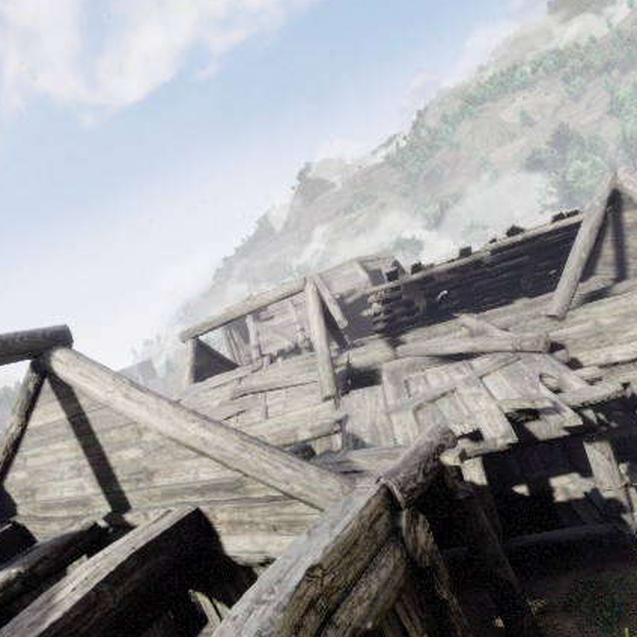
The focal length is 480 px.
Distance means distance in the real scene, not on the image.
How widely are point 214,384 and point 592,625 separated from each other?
33.8 ft

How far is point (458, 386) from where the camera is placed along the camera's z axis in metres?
10.7

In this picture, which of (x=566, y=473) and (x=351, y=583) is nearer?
(x=351, y=583)

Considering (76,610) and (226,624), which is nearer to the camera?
(226,624)

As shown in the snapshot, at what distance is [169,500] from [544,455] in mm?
9344

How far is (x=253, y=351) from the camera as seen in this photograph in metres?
25.2

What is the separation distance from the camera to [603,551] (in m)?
9.62

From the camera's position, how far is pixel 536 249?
17.2 m

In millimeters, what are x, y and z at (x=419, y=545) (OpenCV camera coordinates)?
(931, 2172, 4577)

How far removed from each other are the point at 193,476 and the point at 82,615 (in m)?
1.94

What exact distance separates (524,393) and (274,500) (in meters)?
6.55

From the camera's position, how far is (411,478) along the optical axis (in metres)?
5.02

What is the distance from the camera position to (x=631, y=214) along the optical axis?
15.1m

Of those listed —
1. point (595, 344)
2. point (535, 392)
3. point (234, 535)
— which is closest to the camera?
point (234, 535)

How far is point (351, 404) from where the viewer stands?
11.7 metres

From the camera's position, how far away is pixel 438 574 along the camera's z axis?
4825mm

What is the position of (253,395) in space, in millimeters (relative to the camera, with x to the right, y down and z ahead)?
(-1901, 2246, 13516)

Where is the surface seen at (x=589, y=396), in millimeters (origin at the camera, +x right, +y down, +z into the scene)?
(4846, 1485, 9398)

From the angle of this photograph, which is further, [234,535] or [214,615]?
[214,615]

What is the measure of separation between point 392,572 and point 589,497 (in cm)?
847

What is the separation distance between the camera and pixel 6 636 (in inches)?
145

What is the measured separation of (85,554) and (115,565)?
294cm

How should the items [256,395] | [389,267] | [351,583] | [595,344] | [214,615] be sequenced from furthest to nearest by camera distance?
1. [389,267]
2. [256,395]
3. [595,344]
4. [214,615]
5. [351,583]
